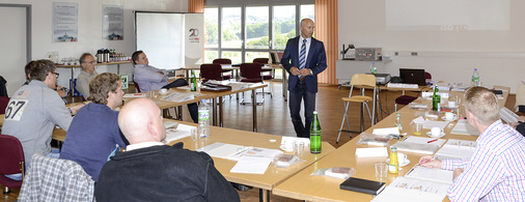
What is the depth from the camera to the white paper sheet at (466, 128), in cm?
386.1
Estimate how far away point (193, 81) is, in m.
6.555
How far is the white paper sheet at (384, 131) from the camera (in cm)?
376.2
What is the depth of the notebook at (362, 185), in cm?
248.2
